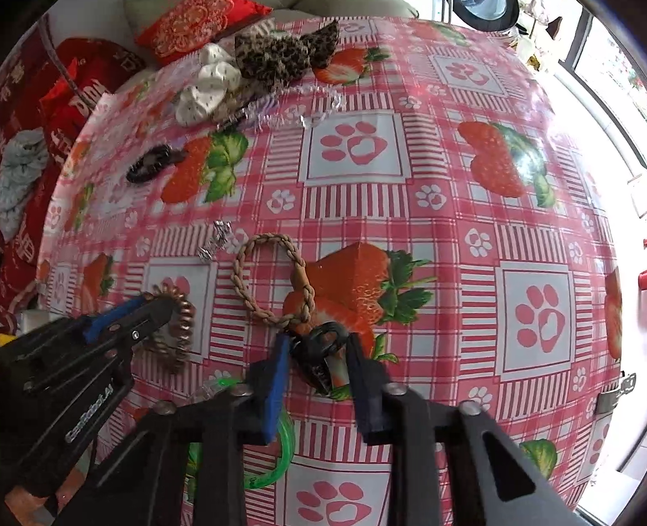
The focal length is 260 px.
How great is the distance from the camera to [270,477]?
104 mm

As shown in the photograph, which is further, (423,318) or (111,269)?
(111,269)

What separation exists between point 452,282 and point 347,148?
0.114 m

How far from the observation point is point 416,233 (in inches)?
5.68

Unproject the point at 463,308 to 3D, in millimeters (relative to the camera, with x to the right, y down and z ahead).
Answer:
(79, 25, 127)

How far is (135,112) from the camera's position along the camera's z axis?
0.273 m

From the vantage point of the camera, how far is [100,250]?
0.638 feet

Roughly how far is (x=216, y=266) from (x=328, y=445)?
13.3 centimetres

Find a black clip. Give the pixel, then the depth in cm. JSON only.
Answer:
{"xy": [320, 355], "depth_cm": 12.1}

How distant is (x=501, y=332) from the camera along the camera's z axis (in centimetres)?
11.9

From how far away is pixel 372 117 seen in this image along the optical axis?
175 mm

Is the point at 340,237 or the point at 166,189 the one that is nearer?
the point at 340,237

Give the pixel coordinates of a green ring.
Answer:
(286, 446)

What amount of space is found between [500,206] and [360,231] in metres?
0.101

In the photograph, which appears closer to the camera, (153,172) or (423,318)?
(423,318)

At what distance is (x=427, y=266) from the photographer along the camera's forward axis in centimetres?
13.8

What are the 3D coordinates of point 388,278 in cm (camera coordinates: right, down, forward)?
(3.7, 0.8, 14.0)

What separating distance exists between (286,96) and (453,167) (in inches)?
6.26

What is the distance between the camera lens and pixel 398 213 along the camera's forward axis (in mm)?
150

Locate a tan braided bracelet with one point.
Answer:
[272, 281]
